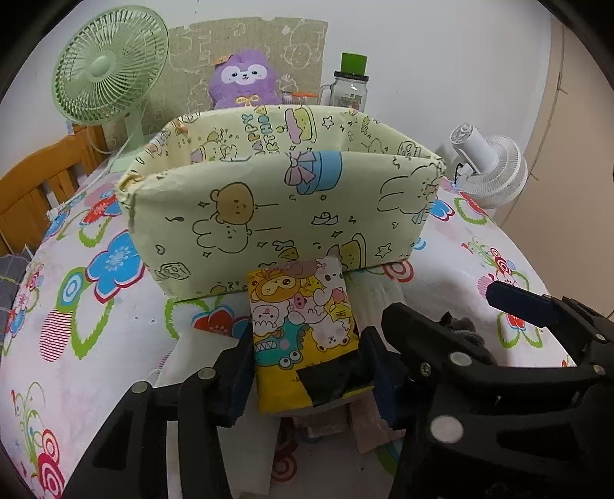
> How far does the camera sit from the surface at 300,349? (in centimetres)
9.7 cm.
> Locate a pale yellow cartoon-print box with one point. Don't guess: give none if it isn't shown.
284,214
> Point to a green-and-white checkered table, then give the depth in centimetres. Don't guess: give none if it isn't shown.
none
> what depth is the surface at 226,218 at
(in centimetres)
10.7 cm.
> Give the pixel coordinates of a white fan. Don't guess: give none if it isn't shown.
491,169
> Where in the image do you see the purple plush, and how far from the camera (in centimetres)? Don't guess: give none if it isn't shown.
245,80, 32.8 cm
